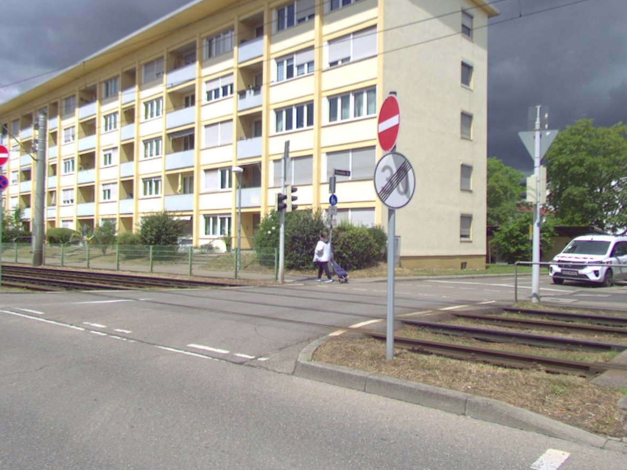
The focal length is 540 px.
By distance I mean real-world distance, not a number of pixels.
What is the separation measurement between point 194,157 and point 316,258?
1743 centimetres

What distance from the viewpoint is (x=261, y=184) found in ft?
97.8

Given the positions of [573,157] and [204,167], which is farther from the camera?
[573,157]

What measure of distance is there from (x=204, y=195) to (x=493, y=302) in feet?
74.7

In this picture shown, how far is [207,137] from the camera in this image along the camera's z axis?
31996 mm

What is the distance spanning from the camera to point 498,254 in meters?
46.9

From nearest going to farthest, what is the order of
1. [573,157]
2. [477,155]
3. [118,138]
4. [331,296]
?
[331,296], [477,155], [118,138], [573,157]

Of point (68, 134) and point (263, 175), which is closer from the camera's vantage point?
point (263, 175)

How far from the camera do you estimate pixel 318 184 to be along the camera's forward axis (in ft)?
83.0

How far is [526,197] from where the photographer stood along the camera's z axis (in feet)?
38.3

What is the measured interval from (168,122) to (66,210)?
56.6ft

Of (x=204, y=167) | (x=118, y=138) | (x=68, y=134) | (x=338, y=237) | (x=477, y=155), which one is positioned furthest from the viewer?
(x=68, y=134)

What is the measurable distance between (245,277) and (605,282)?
12506 millimetres

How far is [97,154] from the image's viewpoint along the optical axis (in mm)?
41671

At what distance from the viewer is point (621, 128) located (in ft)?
165

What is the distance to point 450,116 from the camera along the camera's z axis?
88.2 ft

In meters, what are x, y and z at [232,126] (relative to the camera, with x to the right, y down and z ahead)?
(-4.53, -5.91, 29.74)

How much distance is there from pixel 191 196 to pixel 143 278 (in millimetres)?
13746

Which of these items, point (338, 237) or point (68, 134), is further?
point (68, 134)

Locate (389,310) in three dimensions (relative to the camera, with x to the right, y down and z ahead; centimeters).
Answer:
(148, 144, 1057)

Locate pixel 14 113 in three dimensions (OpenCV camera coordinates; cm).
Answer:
(-3121, -1228, 5525)

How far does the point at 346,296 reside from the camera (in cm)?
1318

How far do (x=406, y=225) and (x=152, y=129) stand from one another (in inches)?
810
